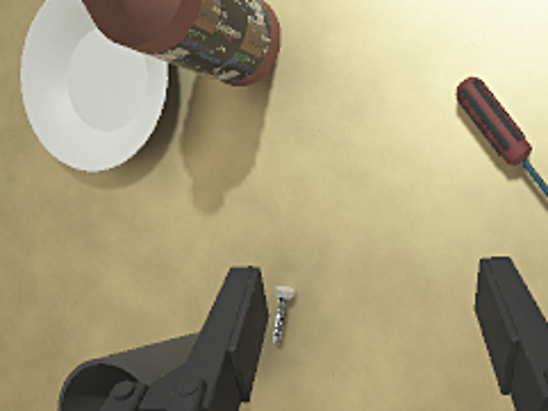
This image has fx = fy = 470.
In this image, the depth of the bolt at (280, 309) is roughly 13.6in.
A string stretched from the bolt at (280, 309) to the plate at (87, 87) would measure 9.9in.
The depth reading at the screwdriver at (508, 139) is 10.2in.
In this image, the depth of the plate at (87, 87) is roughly 17.1in.
